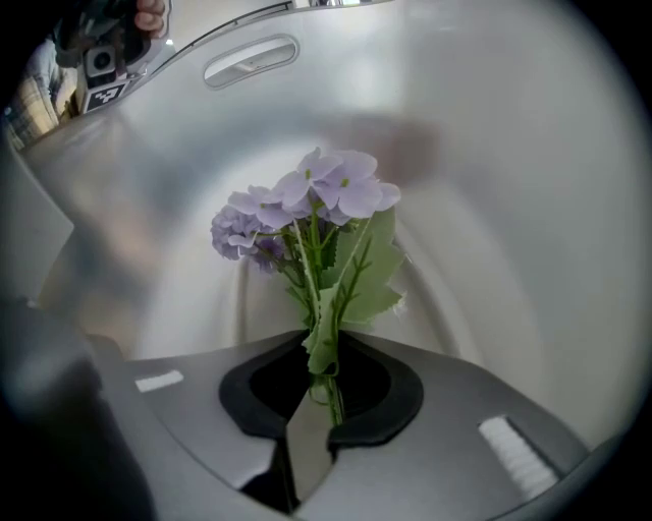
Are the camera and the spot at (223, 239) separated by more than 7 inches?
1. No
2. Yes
1. No
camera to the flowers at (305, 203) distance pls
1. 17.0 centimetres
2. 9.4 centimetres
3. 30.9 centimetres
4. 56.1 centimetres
2. 9.4 centimetres
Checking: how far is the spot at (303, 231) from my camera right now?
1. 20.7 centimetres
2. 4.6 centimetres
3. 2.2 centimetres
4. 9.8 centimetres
4. 9.8 centimetres
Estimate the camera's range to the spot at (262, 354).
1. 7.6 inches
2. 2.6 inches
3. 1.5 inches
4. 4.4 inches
2. 2.6 inches
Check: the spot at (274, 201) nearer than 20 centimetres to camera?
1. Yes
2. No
1. Yes
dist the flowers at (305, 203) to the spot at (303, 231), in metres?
0.018 metres
